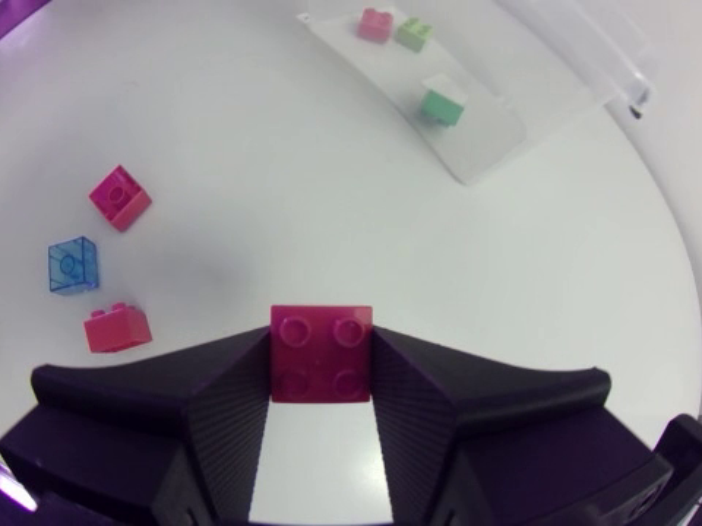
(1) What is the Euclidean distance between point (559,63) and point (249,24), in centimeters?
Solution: 47.5 cm
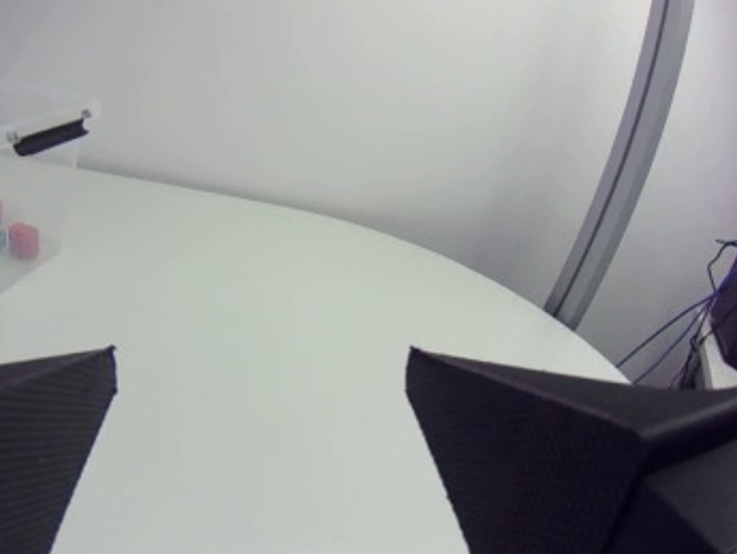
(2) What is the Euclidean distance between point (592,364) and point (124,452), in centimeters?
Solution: 59.3 cm
